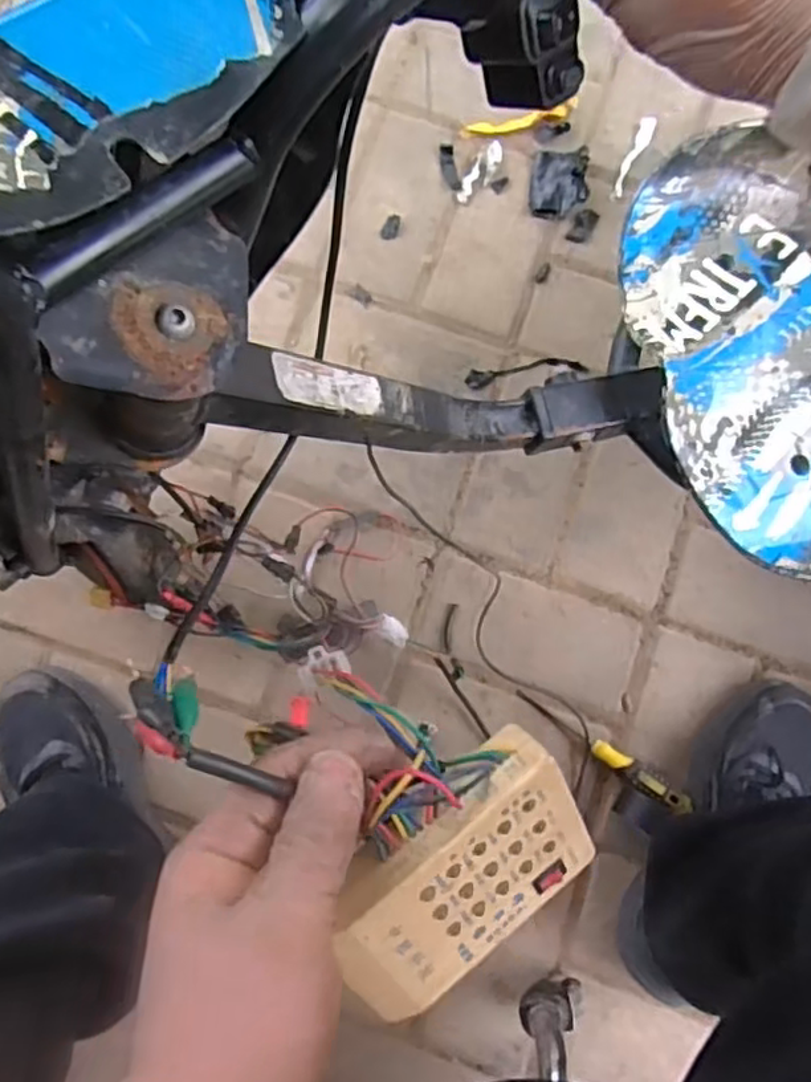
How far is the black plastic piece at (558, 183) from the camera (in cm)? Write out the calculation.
Endpoints: (557, 151), (557, 220)
Real size ~ 6.6 cm
Apparent size = 220 - 151 = 69 px
Focal length ~ 780 px
Distance from the camera = focal length * real size / apparent size = 780 * 6.6 / 69 = 74.6 cm
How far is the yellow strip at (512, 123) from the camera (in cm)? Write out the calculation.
Endpoints: (460, 135), (575, 107)
Real size ~ 11.6 cm
Apparent size = sqrt((575 - 460)**2 + (135 - 107)**2) = 118 px
Distance from the camera = focal length * real size / apparent size = 780 * 11.6 / 118 = 76.7 cm
